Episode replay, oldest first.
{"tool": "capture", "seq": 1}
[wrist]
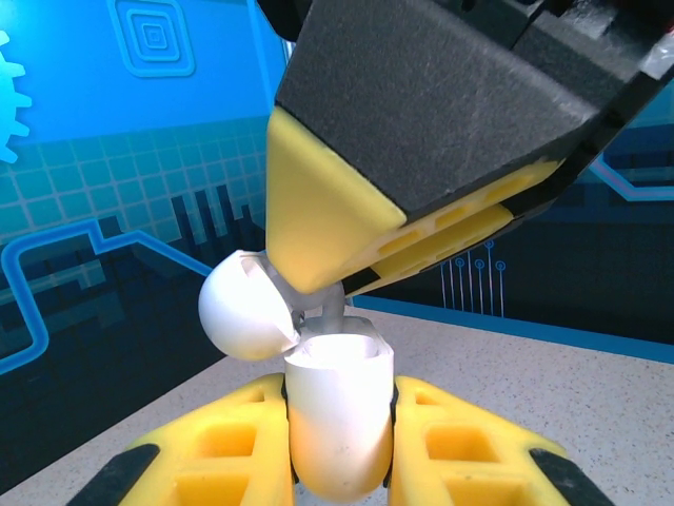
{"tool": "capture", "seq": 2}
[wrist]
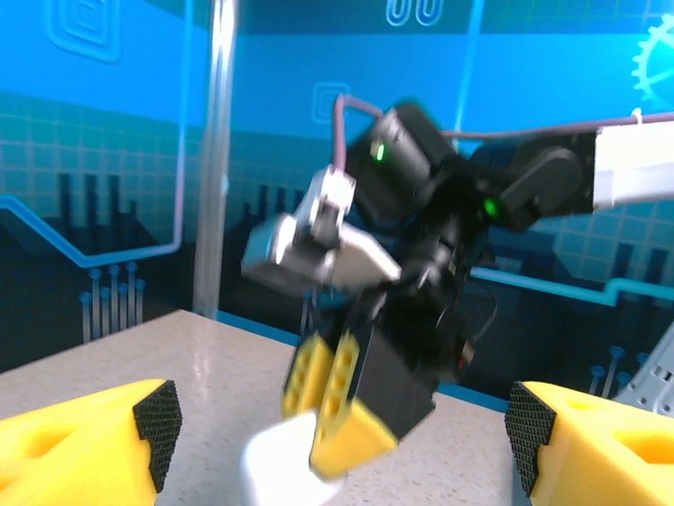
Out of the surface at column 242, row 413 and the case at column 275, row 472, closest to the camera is the case at column 275, row 472.
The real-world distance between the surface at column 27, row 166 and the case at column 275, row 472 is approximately 24.5 in.
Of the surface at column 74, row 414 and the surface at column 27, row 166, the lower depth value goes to the surface at column 74, row 414.
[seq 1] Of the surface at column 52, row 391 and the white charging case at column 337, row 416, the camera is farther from the surface at column 52, row 391.
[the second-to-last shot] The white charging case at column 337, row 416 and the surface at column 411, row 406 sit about 0.5 in from each other.
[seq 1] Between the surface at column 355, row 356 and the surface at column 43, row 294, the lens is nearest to the surface at column 355, row 356.
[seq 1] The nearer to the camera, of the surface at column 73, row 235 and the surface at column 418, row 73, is the surface at column 418, row 73.
